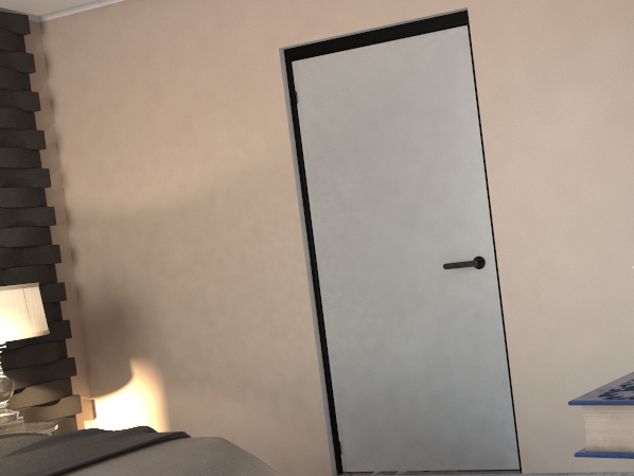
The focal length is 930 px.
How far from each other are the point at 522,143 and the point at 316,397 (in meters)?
1.62

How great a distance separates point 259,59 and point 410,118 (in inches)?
33.4

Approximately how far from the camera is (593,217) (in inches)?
151

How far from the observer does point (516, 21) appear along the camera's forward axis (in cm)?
399

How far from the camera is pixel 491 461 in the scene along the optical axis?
4.21 m

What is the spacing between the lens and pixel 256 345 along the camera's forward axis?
4813 millimetres

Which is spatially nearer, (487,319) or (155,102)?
(487,319)

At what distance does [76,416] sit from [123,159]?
4.59ft

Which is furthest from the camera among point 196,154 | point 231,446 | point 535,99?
point 196,154

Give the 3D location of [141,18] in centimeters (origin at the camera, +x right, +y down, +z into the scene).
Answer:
(-87, -112, 508)

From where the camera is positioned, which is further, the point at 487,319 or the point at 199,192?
the point at 199,192

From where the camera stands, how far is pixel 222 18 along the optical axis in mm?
4817

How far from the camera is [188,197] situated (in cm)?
499

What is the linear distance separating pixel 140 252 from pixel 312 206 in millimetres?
1054

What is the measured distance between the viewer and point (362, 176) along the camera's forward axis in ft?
14.8

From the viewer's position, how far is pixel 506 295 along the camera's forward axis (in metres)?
4.08

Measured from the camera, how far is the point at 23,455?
276 cm

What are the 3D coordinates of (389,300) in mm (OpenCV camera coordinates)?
(343, 297, 4454)

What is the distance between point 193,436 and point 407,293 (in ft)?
4.81

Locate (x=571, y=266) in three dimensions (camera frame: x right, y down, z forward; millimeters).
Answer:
(1088, 121, 3904)

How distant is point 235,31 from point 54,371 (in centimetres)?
198

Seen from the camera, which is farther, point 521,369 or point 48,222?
point 48,222

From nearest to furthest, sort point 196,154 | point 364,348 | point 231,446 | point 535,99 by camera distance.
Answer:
point 231,446
point 535,99
point 364,348
point 196,154
